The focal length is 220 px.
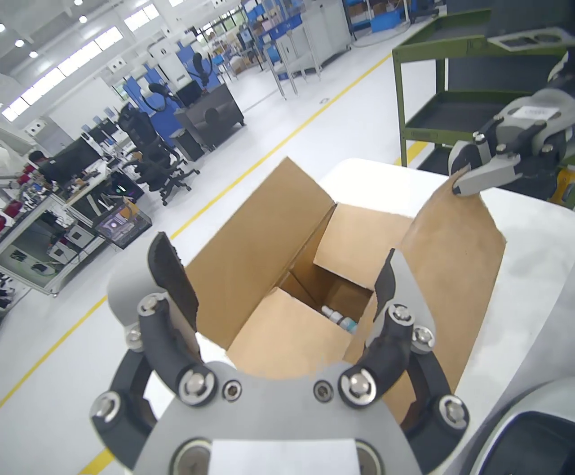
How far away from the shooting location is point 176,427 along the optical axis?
0.053 meters

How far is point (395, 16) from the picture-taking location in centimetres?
351.7

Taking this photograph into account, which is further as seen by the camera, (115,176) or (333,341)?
(115,176)

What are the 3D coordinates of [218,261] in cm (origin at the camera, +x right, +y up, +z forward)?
(-9.0, -3.1, 32.0)

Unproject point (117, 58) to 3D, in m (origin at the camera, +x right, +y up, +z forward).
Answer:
(-3.359, 3.765, 4.080)

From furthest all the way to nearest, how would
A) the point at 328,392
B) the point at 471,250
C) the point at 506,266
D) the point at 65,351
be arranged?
the point at 65,351 → the point at 506,266 → the point at 471,250 → the point at 328,392

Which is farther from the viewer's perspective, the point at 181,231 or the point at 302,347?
the point at 181,231

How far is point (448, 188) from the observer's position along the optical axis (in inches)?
8.25

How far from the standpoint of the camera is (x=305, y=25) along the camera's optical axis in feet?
10.115

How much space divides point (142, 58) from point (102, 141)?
243.1 cm

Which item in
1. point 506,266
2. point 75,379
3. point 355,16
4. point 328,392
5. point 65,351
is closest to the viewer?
point 328,392

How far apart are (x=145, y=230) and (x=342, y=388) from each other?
315.0 cm

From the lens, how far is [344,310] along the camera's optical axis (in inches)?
16.68

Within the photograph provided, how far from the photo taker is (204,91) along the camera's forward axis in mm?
3441

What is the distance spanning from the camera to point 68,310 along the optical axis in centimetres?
225.9

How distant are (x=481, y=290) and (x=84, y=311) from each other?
118.29 inches

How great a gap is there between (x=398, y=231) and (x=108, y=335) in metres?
2.253

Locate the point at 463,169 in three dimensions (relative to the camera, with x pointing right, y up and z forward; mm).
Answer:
(188, 73, 210)

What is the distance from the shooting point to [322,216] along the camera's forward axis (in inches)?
14.94

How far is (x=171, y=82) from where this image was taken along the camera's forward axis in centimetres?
326.9

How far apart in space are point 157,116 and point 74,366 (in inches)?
158.75

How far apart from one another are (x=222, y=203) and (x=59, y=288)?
8.757 feet

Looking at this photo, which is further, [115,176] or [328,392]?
[115,176]
